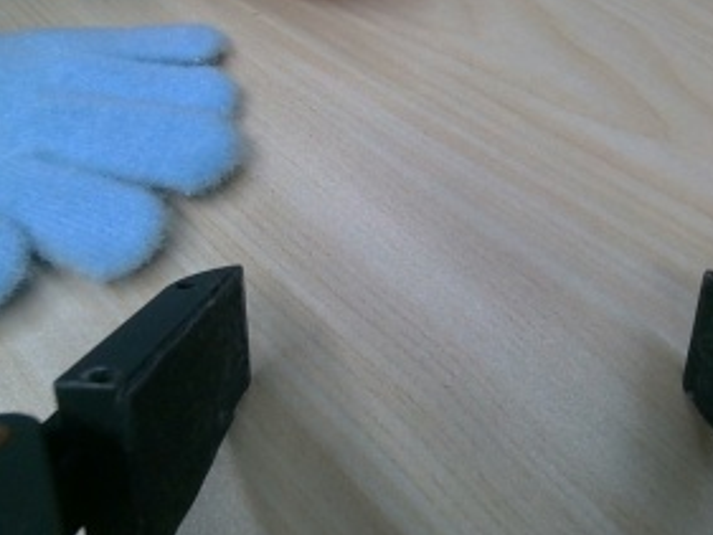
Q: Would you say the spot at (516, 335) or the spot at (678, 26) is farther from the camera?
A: spot at (678, 26)
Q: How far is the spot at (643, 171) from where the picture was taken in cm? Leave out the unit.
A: 11.9
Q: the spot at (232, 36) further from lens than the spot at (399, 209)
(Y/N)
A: Y
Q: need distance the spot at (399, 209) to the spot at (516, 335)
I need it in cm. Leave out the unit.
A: 3.7
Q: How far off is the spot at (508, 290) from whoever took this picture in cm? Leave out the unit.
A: 10.9
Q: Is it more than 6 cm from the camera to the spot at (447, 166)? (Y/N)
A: Y
